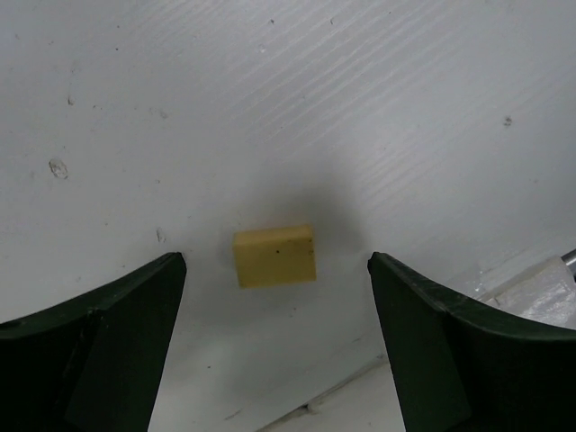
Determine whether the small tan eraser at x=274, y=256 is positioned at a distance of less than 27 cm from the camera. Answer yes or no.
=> yes
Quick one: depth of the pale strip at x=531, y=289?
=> 16.5 cm
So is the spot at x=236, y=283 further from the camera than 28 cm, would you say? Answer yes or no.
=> no
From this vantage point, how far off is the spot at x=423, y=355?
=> 9.3 cm
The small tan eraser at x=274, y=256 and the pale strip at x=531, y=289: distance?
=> 12.4 cm
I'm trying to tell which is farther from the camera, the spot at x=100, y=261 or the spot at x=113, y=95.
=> the spot at x=100, y=261
